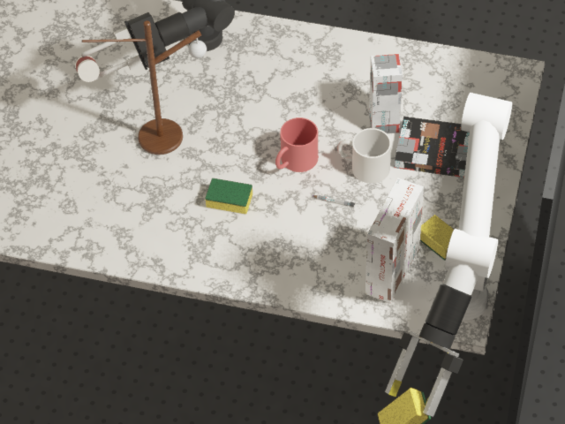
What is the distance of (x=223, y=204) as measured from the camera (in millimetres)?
3855

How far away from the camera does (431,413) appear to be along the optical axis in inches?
121.61

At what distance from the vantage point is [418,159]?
3918 mm

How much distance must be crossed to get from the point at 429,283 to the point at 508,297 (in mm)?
1019

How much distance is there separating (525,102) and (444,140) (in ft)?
0.787

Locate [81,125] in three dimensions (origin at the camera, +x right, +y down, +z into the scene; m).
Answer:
(-0.468, -0.201, 4.036)

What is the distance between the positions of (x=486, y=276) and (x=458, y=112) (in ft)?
3.227

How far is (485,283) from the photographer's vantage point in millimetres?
3629

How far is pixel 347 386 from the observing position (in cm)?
455.3

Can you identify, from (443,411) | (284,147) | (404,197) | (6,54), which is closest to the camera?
(404,197)

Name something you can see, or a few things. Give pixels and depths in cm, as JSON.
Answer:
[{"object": "box", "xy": [385, 93], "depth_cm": 388.7}, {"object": "book", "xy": [432, 147], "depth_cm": 393.9}]

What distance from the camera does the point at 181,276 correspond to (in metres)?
3.767

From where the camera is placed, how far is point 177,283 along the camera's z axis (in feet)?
12.323

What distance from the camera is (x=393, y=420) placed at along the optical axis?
3132mm

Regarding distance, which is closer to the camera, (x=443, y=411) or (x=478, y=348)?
(x=478, y=348)

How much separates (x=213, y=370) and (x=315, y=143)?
0.944m

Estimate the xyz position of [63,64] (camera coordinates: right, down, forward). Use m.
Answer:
(-0.526, -0.355, 4.156)

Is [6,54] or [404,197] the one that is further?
[6,54]
